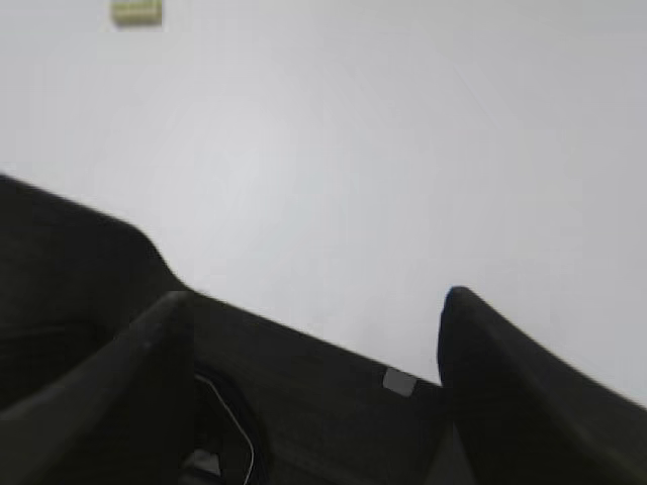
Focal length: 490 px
Input: What's the distance to the point at <468, 197> from the camera position? Answer in cm.
Output: I'd say 32.8 centimeters.
Input: Say the depth of the point at <70, 379>. Answer in cm.
Output: Approximately 8.1 centimeters.
Input: Check: the point at <418, 117> nearer than 70 centimeters to camera?
Output: Yep.
Input: What's the depth to the point at <616, 402>? Answer in cm.
Output: It's roughly 7.4 centimeters from the lens.
Input: Depth reading at the point at <421, 358>? Answer in cm.
Output: Close to 29.8 centimeters.
